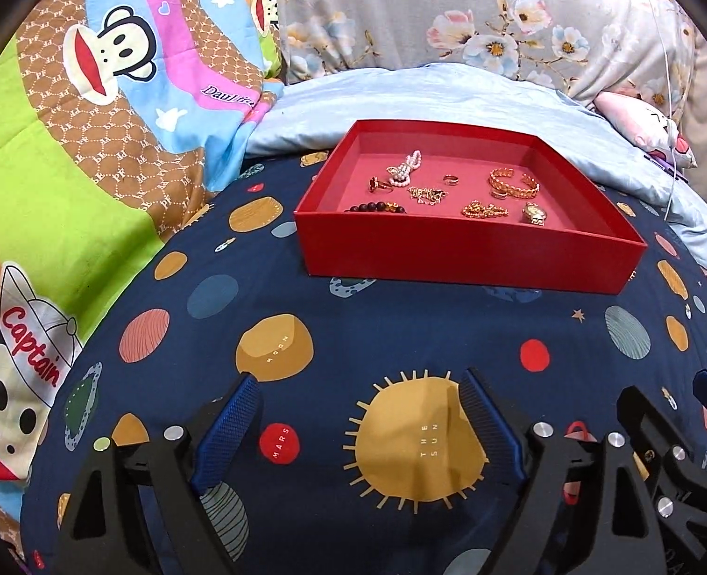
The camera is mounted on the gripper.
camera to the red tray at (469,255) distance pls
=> Maybe 15.6 cm.
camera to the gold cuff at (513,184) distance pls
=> Maybe 27.3 cm.
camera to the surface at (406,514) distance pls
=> Maybe 8.9 cm.
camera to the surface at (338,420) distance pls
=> Maybe 12.3 cm.
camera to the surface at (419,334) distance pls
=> Maybe 15.3 cm.
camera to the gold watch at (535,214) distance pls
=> Maybe 20.6 cm.
